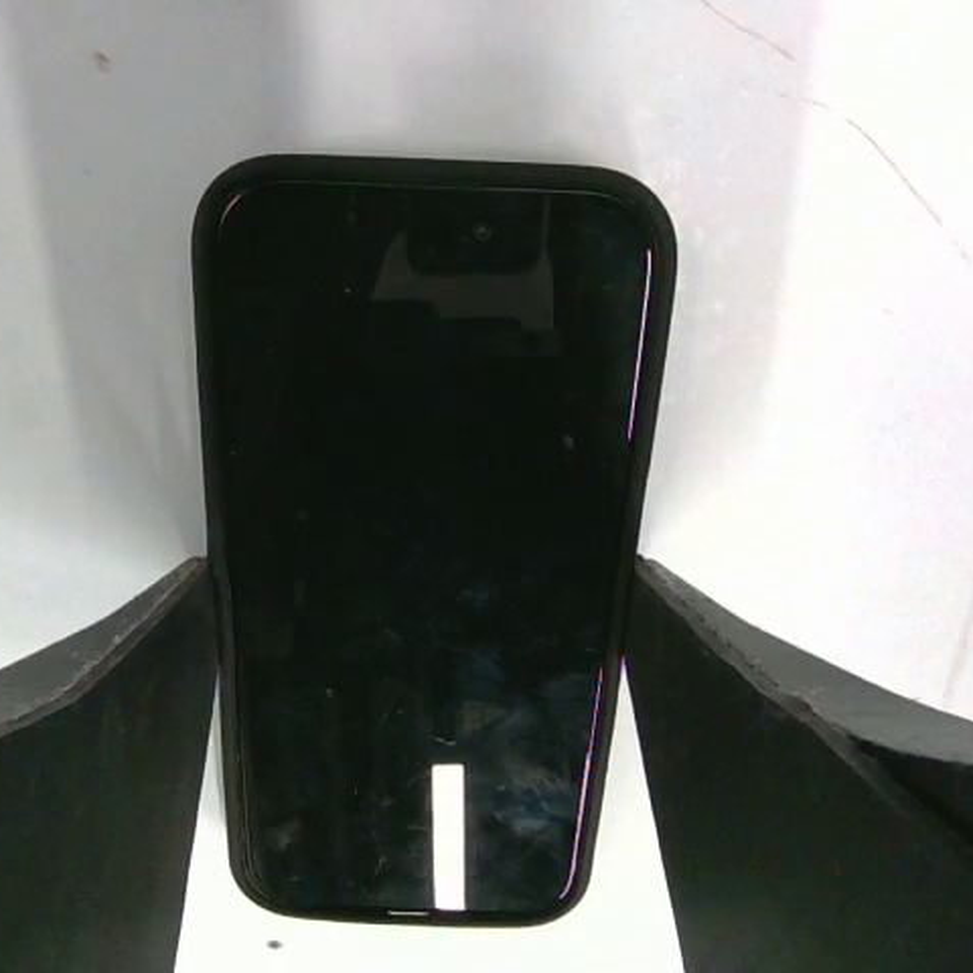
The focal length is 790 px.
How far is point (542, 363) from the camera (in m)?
0.135
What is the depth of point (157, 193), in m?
0.134
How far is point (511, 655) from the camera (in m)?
0.153
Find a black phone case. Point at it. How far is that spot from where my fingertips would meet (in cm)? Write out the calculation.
Where the fingertips would meet: at (417, 568), depth ≈ 14.9 cm
Black phone case: at (430, 173), depth ≈ 12.8 cm
Ahead = object depth − fingertip depth = 12.8 − 14.9 = -2.1 cm
Right of the fingertips ≈ 0.2 cm
Down from the fingertips ≈ -6.6 cm
Straight-line distance = √(ahead² + right² + down²) = √((-2.1)² + 0.2² + (-6.6)²) = 6.9 cm
